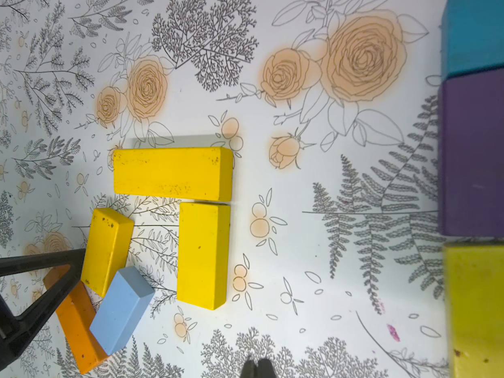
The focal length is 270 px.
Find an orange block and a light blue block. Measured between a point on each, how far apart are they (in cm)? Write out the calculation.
Orange block: pixel (75, 323), depth ~ 22.7 cm
Light blue block: pixel (121, 310), depth ~ 20.1 cm
Difference in the image plane ~ 5.5 cm
Depth difference = 22.7 - 20.1 = 2.6 cm
Total distance = sqrt(difference in the image plane**2 + depth difference**2) = sqrt(5.5**2 + 2.6**2) = 6.1 cm
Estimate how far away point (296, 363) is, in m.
0.161
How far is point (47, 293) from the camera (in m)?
0.203
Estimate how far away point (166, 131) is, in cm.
19.4
